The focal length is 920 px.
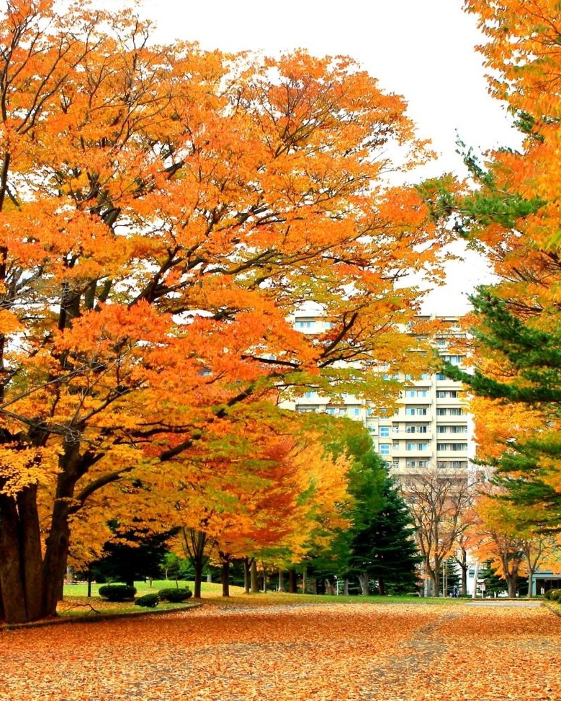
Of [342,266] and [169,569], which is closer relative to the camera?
[342,266]

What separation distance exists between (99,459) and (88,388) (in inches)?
233

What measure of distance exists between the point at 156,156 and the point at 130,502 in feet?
31.0

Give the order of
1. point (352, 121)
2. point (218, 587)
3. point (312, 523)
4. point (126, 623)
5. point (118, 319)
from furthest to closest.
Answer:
point (218, 587)
point (312, 523)
point (126, 623)
point (352, 121)
point (118, 319)

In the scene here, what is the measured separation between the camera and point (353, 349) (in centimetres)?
1876

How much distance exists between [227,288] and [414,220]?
381 centimetres

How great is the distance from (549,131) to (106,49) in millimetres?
11187

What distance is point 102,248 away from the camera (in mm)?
16897

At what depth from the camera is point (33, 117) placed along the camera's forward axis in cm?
1811

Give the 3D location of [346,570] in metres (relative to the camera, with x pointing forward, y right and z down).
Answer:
(52.28, 3.80, 12.58)

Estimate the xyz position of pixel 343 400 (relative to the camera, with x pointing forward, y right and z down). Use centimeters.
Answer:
(1947, 133, 107)

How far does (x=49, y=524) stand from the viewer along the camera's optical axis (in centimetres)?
2350

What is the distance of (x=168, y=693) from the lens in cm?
1043

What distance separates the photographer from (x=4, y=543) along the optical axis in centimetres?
1954

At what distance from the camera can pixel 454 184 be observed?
17.3m

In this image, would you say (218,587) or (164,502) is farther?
(218,587)

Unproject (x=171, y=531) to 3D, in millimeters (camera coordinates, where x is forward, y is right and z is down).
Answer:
(37162, -4412, 7320)

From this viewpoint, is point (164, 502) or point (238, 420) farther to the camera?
point (164, 502)

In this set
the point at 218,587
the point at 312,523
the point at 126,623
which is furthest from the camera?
the point at 218,587

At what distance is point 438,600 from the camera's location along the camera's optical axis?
45577 millimetres

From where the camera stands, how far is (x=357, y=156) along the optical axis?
18645mm

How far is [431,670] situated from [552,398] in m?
5.75

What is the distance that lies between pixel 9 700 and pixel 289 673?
12.8ft
